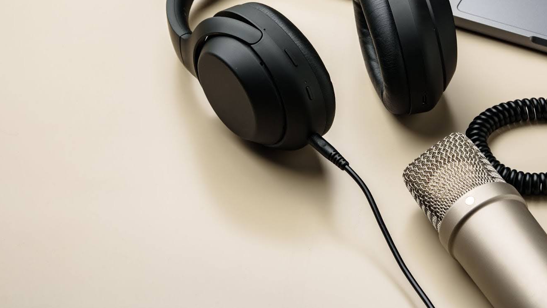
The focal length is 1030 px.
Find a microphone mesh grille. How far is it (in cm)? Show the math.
Pixel: (446, 175)
Opposite edges: (416, 199), (480, 151)
Size in the image = √((480 - 416)² + (199 - 151)²) = 80 px
Physical size ≈ 4.6 cm
Distance = focal length · physical size / size in the image = 1030 · 4.6 / 80 = 59.2 cm
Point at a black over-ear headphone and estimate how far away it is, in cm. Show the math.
Pixel: (286, 60)
Opposite edges: (172, 40), (453, 26)
Size in the image = √((453 - 172)² + (40 - 26)²) = 281 px
Physical size ≈ 17.1 cm
Distance = focal length · physical size / size in the image = 1030 · 17.1 / 281 = 62.7 cm
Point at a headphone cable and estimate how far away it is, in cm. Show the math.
Pixel: (377, 214)
Opposite edges: (317, 134), (433, 307)
Size in the image = √((433 - 317)² + (307 - 134)²) = 208 px
Physical size ≈ 12.7 cm
Distance = focal length · physical size / size in the image = 1030 · 12.7 / 208 = 62.9 cm
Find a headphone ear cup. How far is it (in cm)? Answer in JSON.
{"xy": [380, 42], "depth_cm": 61.8}
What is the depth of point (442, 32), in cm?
62.2
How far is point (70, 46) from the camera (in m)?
0.755
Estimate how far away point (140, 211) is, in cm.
64.6
